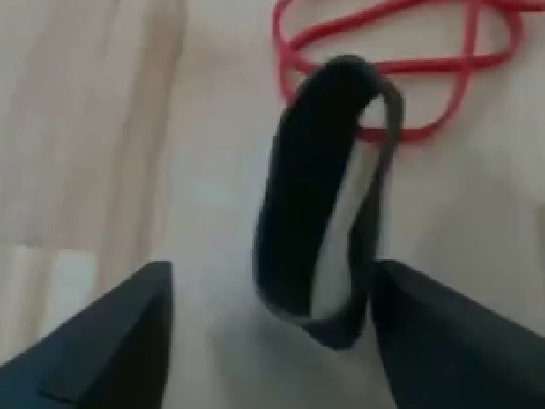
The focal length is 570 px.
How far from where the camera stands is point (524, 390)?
0.064m

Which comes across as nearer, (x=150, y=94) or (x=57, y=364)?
(x=57, y=364)

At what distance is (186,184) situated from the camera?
5.09 inches

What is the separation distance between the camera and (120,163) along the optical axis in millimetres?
130

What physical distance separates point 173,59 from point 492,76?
79 mm

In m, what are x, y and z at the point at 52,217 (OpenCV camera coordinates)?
(-0.049, 0.003, 0.124)

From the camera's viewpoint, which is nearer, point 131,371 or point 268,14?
point 131,371

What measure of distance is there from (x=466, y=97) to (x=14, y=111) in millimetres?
110

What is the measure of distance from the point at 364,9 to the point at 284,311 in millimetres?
83

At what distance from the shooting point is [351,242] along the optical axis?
0.123m

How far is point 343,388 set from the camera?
114 millimetres

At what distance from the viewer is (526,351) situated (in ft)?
0.237

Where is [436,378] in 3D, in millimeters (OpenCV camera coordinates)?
(23, 24, 83)

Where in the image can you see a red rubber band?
(422, 23)

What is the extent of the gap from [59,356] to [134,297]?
20 millimetres

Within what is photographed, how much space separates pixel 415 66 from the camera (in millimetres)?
143

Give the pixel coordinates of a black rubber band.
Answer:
[321, 203]

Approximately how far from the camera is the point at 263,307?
12.0 cm
